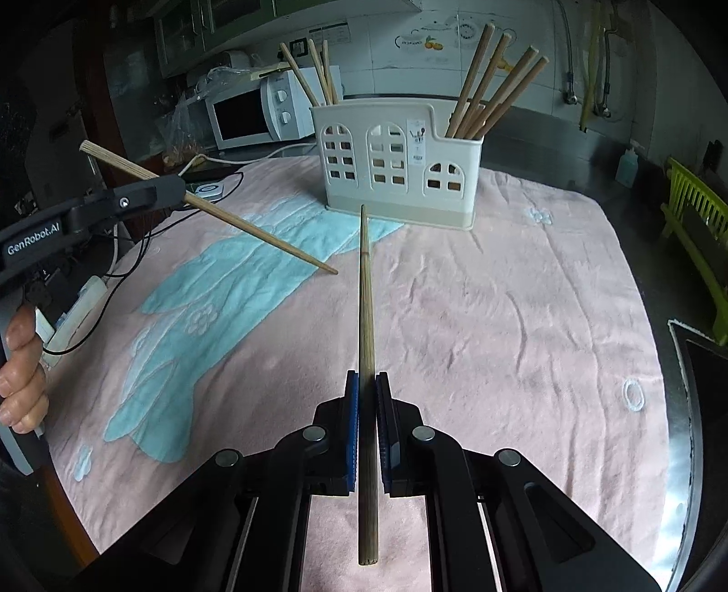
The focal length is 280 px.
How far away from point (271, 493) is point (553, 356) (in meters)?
0.210

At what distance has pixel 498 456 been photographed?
6.5cm

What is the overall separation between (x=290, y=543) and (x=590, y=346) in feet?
0.816

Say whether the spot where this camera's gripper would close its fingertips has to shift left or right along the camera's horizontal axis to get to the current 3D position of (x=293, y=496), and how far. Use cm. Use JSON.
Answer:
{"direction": "left", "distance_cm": 1.8}

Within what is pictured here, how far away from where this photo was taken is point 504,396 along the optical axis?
166 millimetres

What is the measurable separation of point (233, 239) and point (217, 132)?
0.866 meters

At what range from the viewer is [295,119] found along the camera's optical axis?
0.690m

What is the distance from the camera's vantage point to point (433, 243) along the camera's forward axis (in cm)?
28.6

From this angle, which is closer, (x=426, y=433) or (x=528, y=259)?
(x=426, y=433)

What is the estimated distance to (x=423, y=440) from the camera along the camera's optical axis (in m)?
0.075

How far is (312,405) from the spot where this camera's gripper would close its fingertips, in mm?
67

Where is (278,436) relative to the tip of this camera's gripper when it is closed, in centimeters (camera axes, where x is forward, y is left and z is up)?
(3.5, 5.7, -4.6)

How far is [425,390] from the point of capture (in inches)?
7.01

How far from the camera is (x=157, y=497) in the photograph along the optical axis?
12.7cm

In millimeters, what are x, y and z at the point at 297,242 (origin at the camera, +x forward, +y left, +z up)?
(310, 75, 77)

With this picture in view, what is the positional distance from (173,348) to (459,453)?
0.855 feet

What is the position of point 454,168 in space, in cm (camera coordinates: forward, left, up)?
(25.4, -9.5, 14.7)

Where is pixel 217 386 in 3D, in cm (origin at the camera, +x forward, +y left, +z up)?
(19.4, 11.5, -6.0)

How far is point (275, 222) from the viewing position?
35.5 centimetres

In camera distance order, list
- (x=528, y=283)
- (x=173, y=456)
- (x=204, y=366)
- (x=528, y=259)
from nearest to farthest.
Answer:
(x=173, y=456)
(x=204, y=366)
(x=528, y=283)
(x=528, y=259)

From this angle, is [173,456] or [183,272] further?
[183,272]

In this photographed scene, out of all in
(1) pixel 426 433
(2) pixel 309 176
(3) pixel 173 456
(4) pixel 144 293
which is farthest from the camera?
(2) pixel 309 176

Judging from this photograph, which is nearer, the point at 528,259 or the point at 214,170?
the point at 528,259

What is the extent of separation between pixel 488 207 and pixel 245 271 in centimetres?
31.7

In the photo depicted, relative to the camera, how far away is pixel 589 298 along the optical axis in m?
0.212

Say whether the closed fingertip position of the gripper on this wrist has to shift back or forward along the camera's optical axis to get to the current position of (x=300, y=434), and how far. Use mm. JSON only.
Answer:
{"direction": "back", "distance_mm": 51}

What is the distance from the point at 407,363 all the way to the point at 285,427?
0.095 metres
